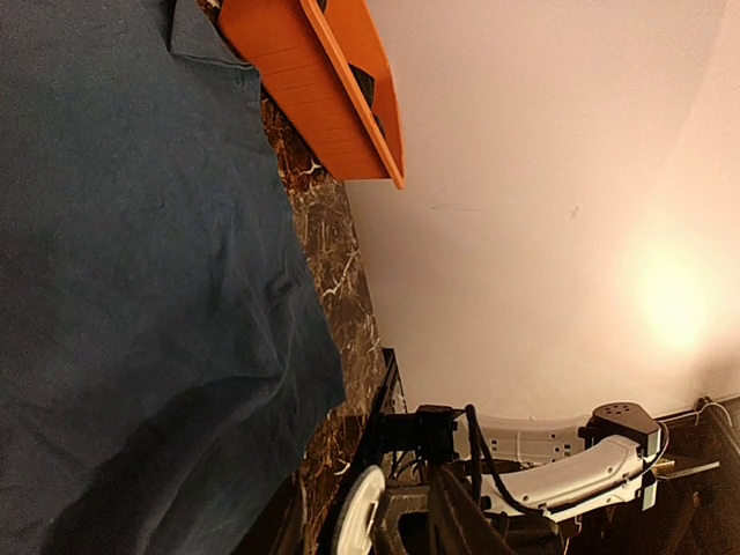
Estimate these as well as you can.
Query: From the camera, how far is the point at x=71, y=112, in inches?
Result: Around 6.5 inches.
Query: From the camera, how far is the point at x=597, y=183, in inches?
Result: Around 24.1 inches.
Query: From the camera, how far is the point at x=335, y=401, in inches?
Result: Around 17.6 inches.
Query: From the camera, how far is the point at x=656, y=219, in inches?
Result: Around 23.3 inches.
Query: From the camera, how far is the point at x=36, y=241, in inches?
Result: Around 5.7 inches.
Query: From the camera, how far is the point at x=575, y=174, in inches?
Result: Around 24.4 inches.
